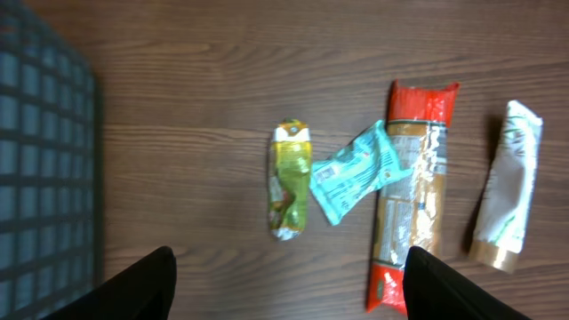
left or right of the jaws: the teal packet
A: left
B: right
B
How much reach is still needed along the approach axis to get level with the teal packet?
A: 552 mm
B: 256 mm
B
